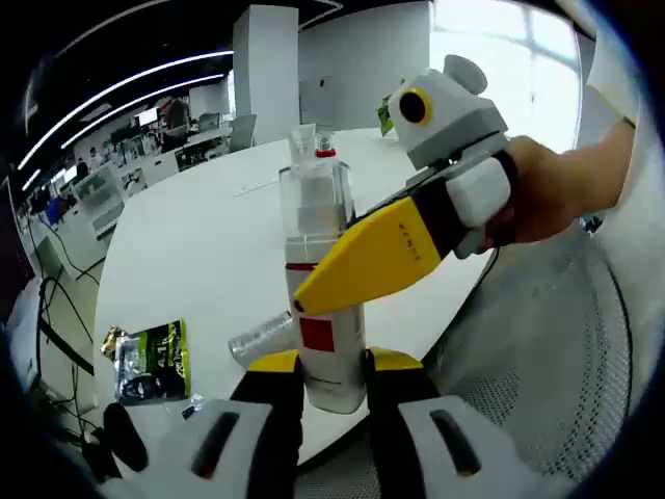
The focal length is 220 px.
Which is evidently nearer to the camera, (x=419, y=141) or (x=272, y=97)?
(x=419, y=141)

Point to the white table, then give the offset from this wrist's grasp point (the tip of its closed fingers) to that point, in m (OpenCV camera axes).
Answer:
(198, 240), offset (-0.284, -0.071, 0.270)

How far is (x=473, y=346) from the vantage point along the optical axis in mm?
209

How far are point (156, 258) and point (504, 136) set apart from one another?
21.88 inches

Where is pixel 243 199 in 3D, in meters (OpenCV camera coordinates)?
(-0.242, -0.134, 0.528)

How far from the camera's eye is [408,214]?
6.5cm

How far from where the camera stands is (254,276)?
0.321 metres

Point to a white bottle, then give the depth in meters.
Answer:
[345, 359], 0.086 meters

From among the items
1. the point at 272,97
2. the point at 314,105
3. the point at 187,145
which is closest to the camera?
the point at 187,145

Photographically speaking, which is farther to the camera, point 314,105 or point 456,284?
point 314,105

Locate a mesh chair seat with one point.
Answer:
[560,385]

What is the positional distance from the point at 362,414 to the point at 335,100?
3.400 meters

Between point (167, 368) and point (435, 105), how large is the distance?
375 mm

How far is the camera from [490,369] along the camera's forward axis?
0.162 meters

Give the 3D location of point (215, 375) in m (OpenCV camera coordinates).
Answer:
(-0.140, 0.146, 0.196)

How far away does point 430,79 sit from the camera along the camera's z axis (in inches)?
3.77

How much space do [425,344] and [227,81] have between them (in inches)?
234.60

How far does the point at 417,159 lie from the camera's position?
14.5 cm

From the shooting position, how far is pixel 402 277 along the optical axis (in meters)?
0.066

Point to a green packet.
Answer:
[156, 360]

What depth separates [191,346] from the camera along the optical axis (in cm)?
22.1
